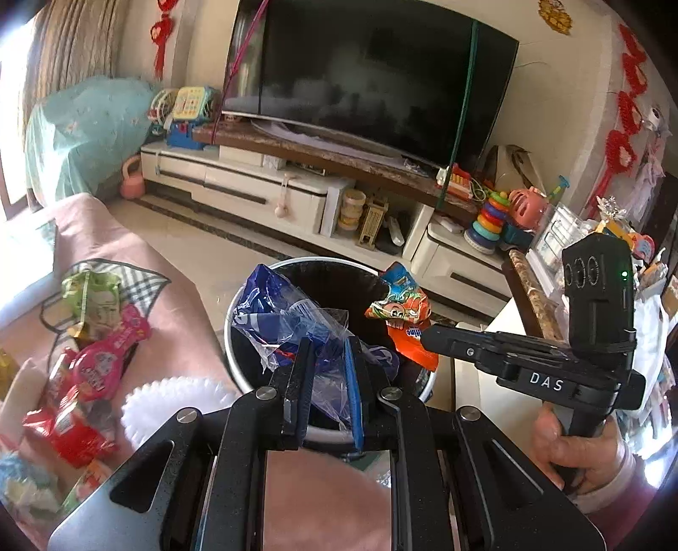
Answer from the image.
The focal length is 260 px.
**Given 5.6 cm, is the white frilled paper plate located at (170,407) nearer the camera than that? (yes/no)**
No.

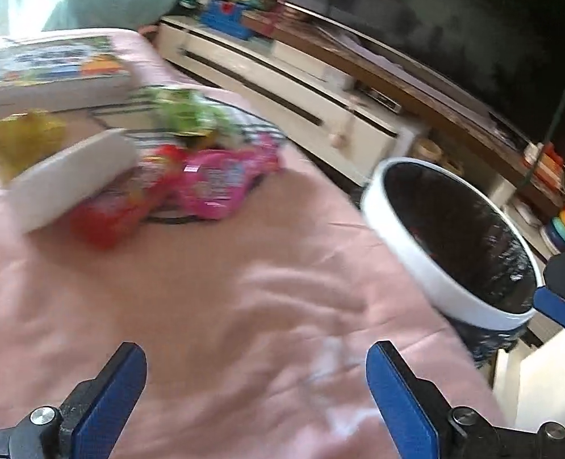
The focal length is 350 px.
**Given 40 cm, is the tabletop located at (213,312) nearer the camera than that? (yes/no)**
Yes.

